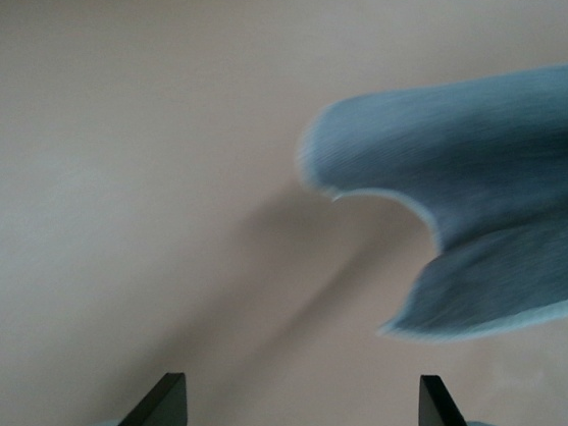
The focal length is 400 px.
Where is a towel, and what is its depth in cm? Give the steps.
Location: (510, 230)
Edges: (472, 80), (511, 326)
Apparent size = √((511 - 472)² + (326 - 80)²) = 249 px
True size ≈ 14.8 cm
Distance from the camera = focal length × true size / apparent size = 400 × 14.8 / 249 = 23.8 cm
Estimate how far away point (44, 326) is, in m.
0.37
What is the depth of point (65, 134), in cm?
39.0
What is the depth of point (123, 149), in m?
0.41
